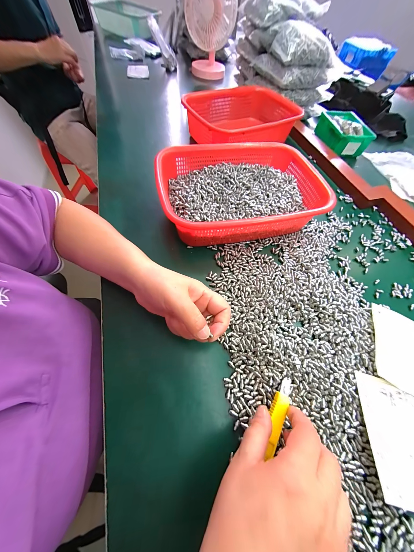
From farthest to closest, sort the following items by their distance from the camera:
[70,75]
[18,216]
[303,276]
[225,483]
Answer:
[70,75] → [303,276] → [18,216] → [225,483]

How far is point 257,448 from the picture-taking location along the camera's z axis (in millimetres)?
155

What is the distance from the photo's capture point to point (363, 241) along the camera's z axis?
0.34 meters

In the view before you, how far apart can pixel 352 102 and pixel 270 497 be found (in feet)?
3.43

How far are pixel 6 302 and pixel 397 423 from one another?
438 mm

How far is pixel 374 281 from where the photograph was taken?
0.30m

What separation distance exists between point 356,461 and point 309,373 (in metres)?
0.09

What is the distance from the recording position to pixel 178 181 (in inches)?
13.46

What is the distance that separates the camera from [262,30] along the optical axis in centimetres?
50.9

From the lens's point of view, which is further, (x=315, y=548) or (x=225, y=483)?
(x=225, y=483)

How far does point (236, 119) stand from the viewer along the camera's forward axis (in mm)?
548

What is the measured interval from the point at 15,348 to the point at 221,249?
0.28 metres

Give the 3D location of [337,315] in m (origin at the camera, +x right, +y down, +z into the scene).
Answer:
(0.190, 0.058, 0.257)

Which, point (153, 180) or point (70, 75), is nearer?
point (153, 180)

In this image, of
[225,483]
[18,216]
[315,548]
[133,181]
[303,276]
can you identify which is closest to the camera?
[315,548]

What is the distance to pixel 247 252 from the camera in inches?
12.18

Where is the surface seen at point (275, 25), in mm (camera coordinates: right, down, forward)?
(188, -687, 482)

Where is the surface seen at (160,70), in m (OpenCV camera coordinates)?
(-0.205, -0.899, 0.769)

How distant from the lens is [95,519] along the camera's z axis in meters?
0.30

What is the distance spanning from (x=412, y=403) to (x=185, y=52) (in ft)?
4.50

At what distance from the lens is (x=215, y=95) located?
0.48 m

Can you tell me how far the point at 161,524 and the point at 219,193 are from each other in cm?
43.3

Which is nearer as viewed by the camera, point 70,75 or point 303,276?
point 303,276
